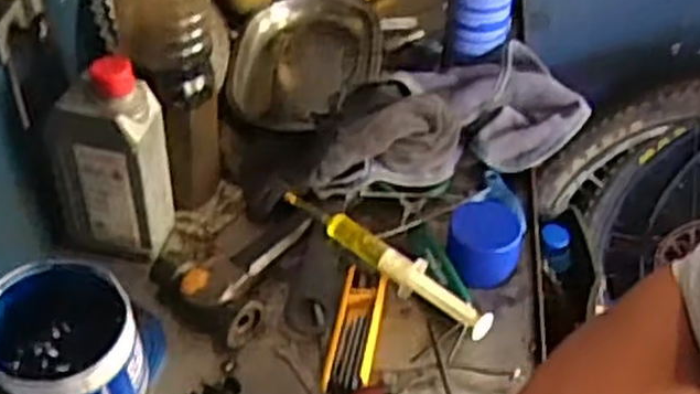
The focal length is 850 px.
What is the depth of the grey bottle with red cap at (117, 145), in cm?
70.0
